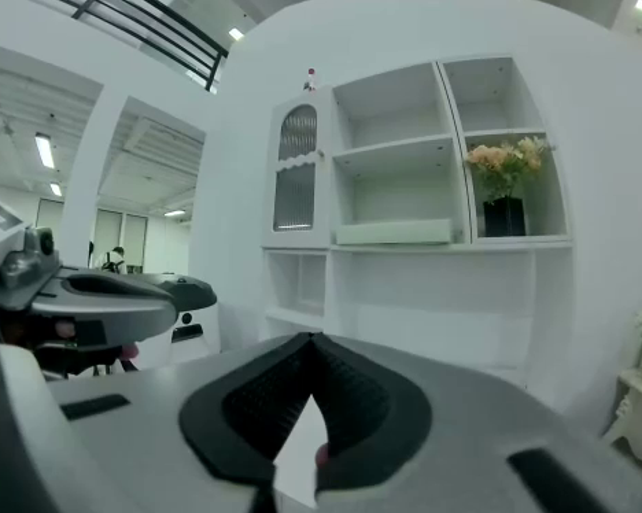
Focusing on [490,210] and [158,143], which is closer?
[490,210]

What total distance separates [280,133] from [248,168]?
0.55 meters

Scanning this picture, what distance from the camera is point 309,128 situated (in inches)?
27.60

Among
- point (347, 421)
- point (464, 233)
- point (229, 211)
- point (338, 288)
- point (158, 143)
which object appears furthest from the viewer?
point (158, 143)

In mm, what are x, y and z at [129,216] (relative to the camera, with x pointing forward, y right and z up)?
(5029, -6080, 1131)

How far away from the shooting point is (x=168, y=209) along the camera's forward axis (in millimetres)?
4584

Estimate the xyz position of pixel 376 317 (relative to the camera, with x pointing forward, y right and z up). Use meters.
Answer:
(0.833, 0.227, -0.252)

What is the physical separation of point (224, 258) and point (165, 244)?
6.17 metres

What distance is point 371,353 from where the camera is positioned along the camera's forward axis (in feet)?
0.30

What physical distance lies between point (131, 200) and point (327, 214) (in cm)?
604.9

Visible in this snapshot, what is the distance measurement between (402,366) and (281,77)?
1.69m

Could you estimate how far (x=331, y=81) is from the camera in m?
0.93

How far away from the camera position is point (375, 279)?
837 mm

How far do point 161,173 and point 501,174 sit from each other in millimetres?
3906

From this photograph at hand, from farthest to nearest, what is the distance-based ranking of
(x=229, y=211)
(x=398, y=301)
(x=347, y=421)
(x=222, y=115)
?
1. (x=222, y=115)
2. (x=229, y=211)
3. (x=398, y=301)
4. (x=347, y=421)

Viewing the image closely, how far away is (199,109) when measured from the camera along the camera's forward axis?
1534 mm

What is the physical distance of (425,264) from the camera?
0.74 metres

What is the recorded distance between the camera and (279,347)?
3.86 inches

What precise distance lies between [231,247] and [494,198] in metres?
1.34

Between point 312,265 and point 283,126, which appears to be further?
point 312,265

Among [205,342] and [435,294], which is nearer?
[435,294]

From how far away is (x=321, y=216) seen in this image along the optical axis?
0.66 meters

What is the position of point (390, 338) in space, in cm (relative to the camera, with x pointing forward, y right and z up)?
(80.5, 27.9, -33.3)
